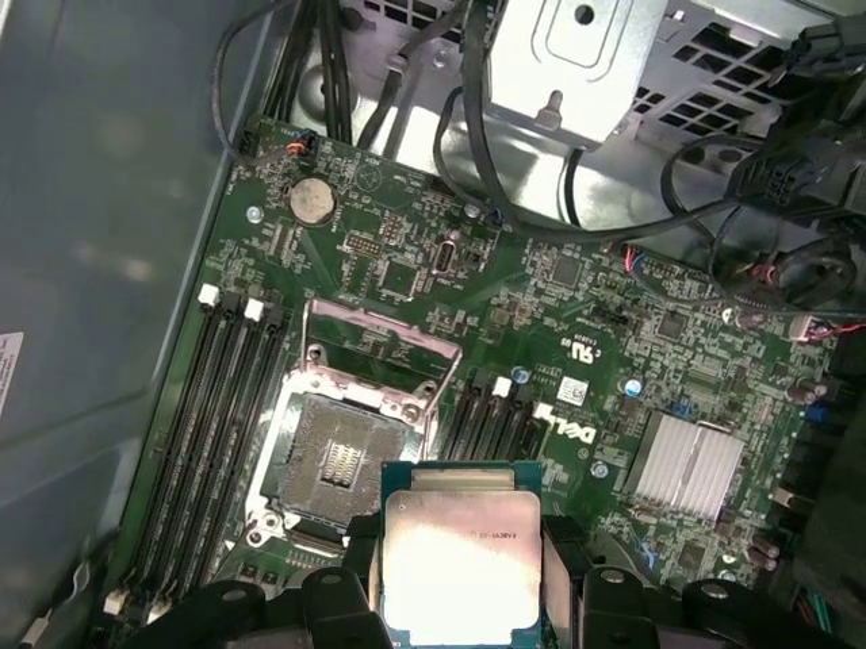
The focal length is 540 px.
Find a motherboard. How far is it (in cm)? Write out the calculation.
Location: (494, 337)
Edges: (172, 363), (752, 540)
Span in the image = √((752 − 172)² + (540 − 363)²) = 606 px
Real span ≈ 30.4 cm
Depth = focal length × real span / span in the image = 540 × 30.4 / 606 = 27.1 cm
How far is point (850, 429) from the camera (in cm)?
24.7
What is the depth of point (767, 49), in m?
0.186
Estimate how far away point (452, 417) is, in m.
0.261
